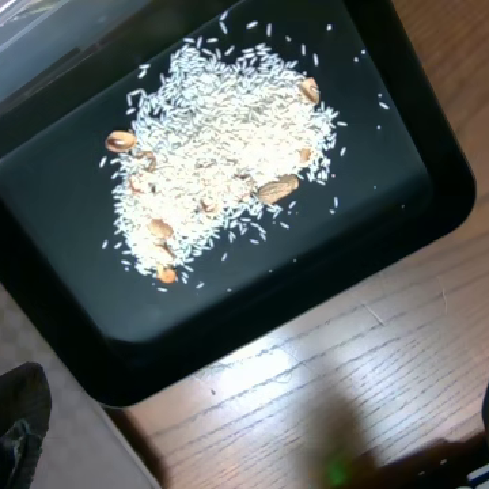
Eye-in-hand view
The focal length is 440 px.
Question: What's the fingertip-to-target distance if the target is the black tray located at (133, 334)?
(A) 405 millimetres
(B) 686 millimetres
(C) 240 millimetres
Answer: (C) 240 millimetres

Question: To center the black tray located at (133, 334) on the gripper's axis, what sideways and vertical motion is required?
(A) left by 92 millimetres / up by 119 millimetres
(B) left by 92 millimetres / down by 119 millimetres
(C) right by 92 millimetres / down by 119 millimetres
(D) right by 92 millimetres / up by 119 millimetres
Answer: (B) left by 92 millimetres / down by 119 millimetres

